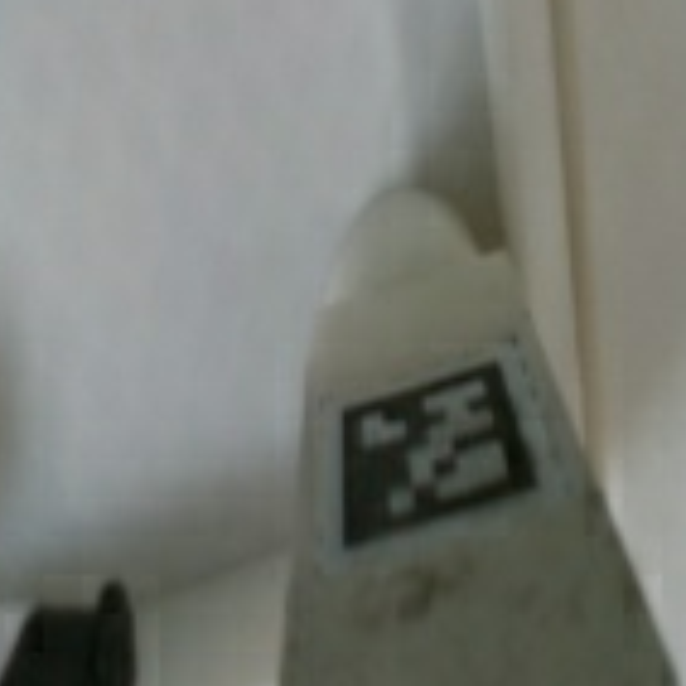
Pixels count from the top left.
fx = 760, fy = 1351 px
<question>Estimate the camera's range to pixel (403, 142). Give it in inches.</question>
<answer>5 in.</answer>
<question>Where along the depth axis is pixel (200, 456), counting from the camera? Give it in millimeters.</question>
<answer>146 mm.</answer>
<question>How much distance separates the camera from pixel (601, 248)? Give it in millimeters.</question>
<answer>114 mm.</answer>
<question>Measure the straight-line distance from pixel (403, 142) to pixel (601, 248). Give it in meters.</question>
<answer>0.04 m.</answer>
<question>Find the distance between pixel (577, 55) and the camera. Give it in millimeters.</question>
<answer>109 mm.</answer>
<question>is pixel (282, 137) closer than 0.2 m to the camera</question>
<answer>Yep.</answer>
